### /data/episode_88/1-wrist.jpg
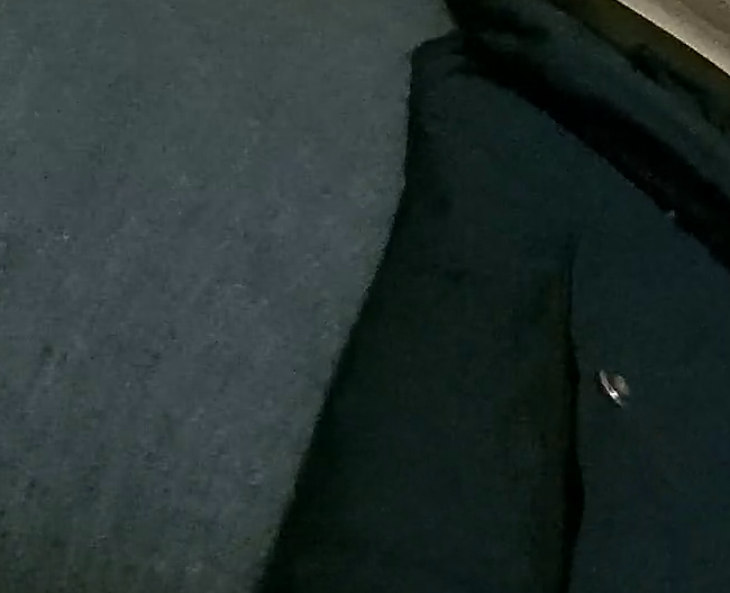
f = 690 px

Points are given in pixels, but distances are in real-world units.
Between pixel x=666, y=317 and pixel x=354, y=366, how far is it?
About 0.159m
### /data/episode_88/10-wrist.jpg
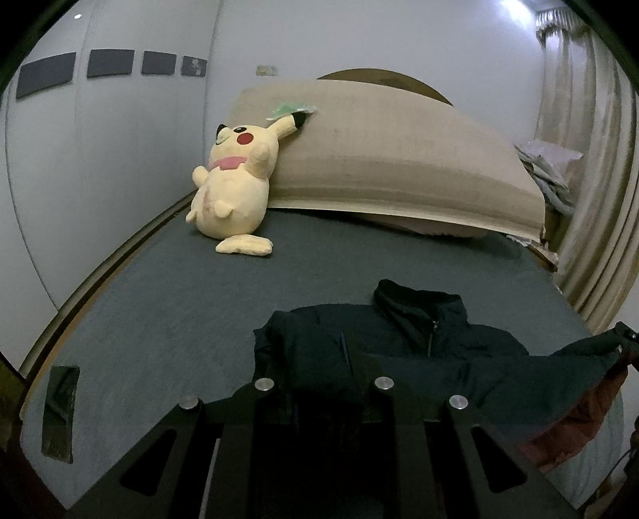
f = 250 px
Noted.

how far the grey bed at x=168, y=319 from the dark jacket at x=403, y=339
About 0.370m
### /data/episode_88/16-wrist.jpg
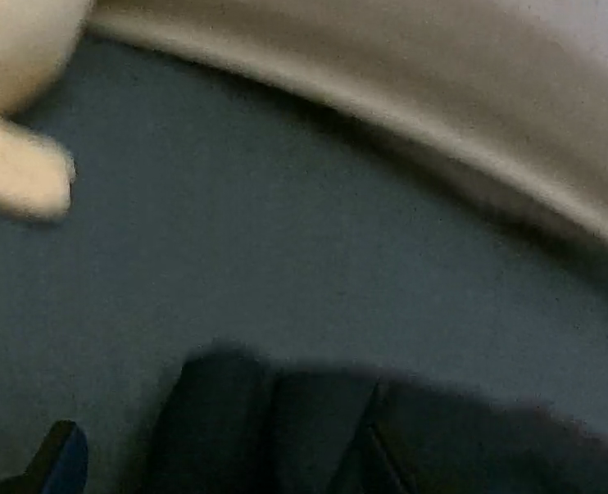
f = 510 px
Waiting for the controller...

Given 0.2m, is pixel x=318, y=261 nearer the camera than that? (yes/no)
No
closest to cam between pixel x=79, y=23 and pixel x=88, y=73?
Pixel x=79, y=23
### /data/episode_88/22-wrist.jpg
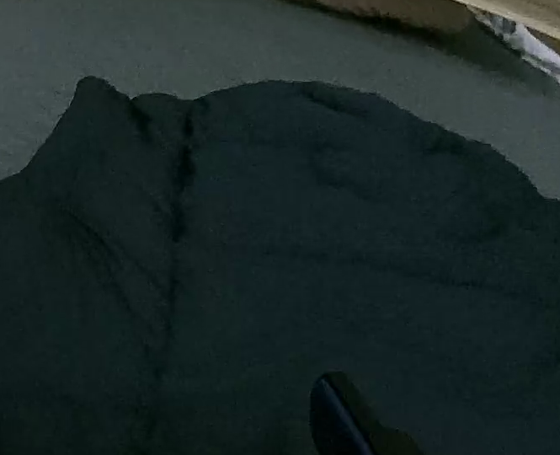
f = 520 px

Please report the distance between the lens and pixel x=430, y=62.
About 0.729m
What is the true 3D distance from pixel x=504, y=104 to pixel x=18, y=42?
About 0.654m
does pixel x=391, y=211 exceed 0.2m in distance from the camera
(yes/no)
Yes
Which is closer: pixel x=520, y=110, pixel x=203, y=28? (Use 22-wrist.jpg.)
Pixel x=203, y=28
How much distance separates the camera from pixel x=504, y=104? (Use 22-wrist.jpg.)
About 0.716m
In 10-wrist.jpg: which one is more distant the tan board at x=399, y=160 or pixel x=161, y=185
Pixel x=161, y=185
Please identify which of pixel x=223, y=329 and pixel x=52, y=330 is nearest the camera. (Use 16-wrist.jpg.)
Pixel x=52, y=330
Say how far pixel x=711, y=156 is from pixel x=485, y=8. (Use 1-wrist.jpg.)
About 0.146m
